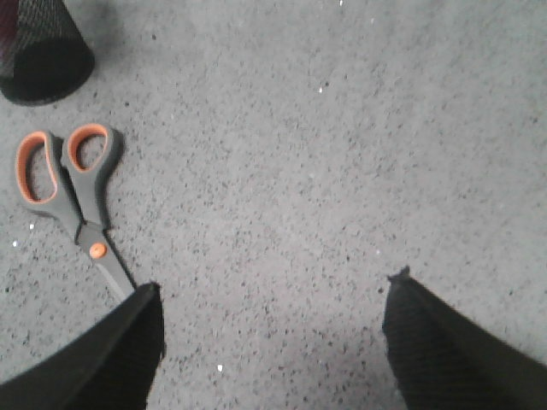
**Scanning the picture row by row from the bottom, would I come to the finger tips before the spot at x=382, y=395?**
No.

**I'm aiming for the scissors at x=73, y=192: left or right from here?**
Left, that's it.

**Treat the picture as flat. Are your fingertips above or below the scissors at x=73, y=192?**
In the picture, the fingertips are below the scissors at x=73, y=192.

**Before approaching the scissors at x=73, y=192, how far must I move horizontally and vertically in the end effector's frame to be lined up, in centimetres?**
It's 14.2 centimetres to the left and 3.2 centimetres down in the gripper's frame.

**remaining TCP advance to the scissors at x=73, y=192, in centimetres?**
Still 18.4 centimetres.

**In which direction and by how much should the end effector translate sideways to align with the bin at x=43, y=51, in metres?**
Around 0.182 metres to the left.

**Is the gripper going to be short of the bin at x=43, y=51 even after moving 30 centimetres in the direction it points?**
no

